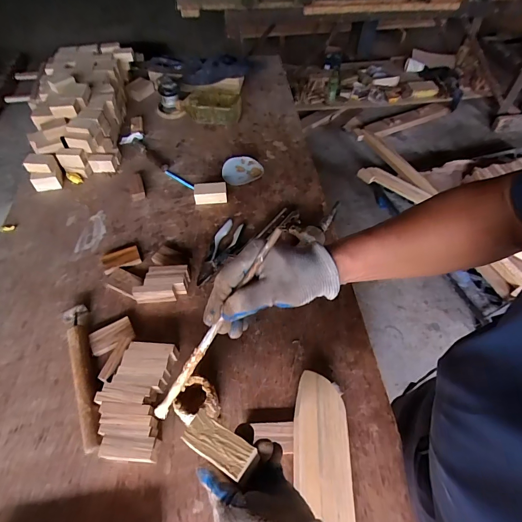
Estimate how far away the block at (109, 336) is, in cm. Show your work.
Edges: (90, 347), (132, 327)
Actual span across the line of sight ≈ 9.2 cm
Span in the image = √((132 − 90)² + (347 − 327)²) = 47 px
Focal length ≈ 330 px
Depth = focal length × actual span / span in the image = 330 × 9.2 / 47 = 64.6 cm
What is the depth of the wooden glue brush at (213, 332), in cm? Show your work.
Edges: (284, 226), (157, 417)
Actual span across the line of sight ≈ 25.7 cm
Span in the image = √((284 − 157)² + (417 − 226)²) = 229 px
Depth = focal length × actual span / span in the image = 330 × 25.7 / 229 = 37.0 cm
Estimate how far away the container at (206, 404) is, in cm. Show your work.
Edges: (190, 376), (190, 423)
Actual span across the line of sight ≈ 7.6 cm
Span in the image = 423 − 376 = 47 px
Depth = focal length × actual span / span in the image = 330 × 7.6 / 47 = 53.4 cm
